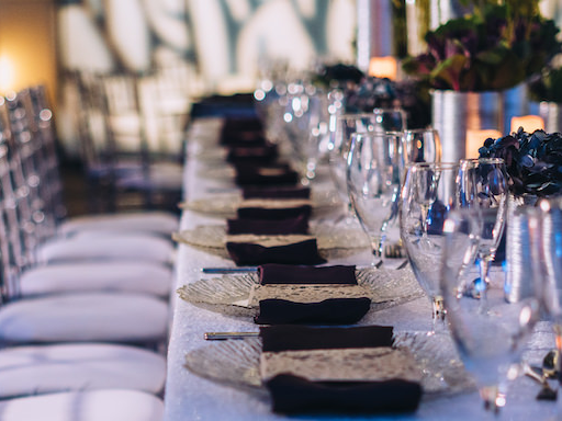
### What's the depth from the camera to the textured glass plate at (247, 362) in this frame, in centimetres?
I'd estimate 205.2cm.

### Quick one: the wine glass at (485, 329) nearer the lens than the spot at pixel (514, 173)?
yes

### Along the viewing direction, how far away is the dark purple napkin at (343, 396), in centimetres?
188.6cm or so.

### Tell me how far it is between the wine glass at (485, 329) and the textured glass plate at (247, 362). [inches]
Around 14.1in, point to point.

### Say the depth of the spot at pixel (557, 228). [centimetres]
That's 176.8cm.

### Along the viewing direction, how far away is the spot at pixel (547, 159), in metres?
The depth is 2.241m.

